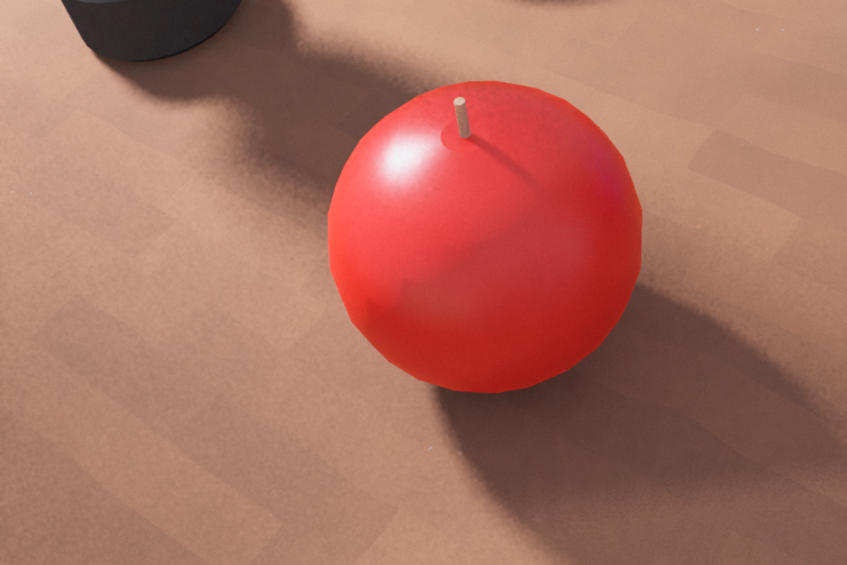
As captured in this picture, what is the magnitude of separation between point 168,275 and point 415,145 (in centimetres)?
12.1

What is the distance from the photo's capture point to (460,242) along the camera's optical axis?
21.4 centimetres

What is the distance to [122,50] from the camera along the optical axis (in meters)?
0.374

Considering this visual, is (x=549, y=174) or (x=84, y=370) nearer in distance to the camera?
(x=549, y=174)

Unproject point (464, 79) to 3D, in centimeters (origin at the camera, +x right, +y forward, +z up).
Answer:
(1.4, 34.6, 7.2)

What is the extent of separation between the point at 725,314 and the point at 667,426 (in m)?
0.039

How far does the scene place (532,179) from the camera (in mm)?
217

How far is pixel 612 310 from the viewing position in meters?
0.233

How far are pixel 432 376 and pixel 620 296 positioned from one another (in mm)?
49

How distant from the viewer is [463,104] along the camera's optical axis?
8.47 inches

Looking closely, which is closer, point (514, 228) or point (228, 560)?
point (514, 228)

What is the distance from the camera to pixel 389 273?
222 millimetres

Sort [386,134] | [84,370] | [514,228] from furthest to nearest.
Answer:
[84,370] → [386,134] → [514,228]

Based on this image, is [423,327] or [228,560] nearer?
[423,327]

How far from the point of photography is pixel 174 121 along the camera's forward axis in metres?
0.358

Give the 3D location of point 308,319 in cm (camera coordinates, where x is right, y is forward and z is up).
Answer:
(-3.4, 29.3, -1.1)

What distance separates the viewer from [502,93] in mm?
234

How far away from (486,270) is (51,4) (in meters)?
0.289

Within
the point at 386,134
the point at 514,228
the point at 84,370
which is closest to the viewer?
the point at 514,228

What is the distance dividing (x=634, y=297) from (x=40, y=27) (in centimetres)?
27.8

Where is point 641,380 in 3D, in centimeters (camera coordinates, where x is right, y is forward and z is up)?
(5.8, 26.2, -2.6)

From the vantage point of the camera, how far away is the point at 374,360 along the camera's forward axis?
0.918 ft

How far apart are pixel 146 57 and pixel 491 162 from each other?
0.680 feet
